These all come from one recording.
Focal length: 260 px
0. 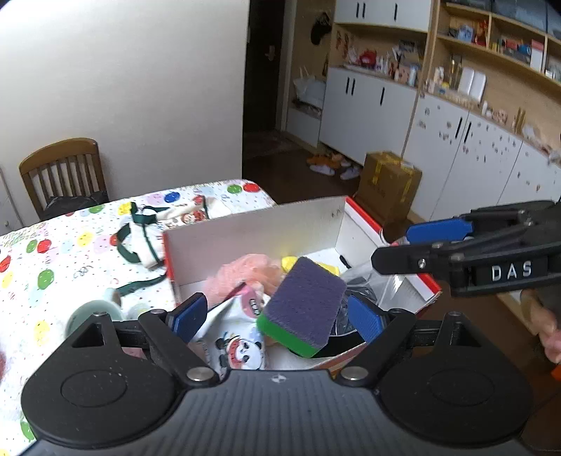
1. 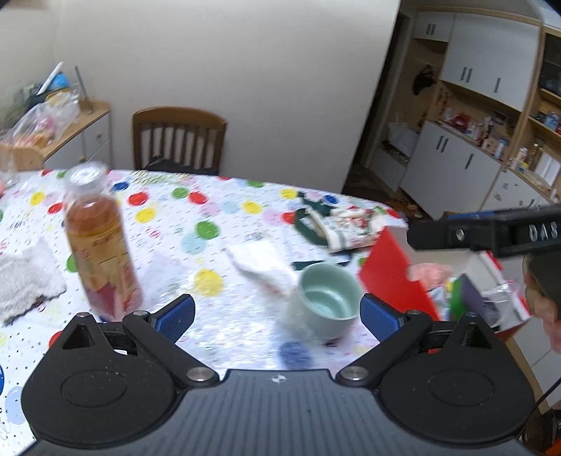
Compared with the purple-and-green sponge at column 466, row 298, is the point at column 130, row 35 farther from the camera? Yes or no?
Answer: yes
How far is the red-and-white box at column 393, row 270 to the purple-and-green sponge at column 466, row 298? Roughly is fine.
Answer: around 0.1 meters
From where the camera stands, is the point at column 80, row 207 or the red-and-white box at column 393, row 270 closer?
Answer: the point at column 80, row 207
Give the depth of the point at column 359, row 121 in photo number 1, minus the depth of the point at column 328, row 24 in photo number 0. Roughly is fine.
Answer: -0.9 meters
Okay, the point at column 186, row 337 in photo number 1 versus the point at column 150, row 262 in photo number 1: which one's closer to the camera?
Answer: the point at column 186, row 337 in photo number 1
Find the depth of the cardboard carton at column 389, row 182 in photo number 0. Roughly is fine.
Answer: around 1.6 meters
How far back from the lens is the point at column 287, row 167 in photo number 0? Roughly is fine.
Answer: around 2.3 meters
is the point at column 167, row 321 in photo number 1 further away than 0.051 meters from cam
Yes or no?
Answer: yes
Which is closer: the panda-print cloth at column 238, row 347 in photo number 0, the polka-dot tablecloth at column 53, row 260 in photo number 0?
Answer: the panda-print cloth
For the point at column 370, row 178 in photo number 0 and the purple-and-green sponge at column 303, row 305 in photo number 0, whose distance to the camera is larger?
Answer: the point at column 370, row 178 in photo number 0
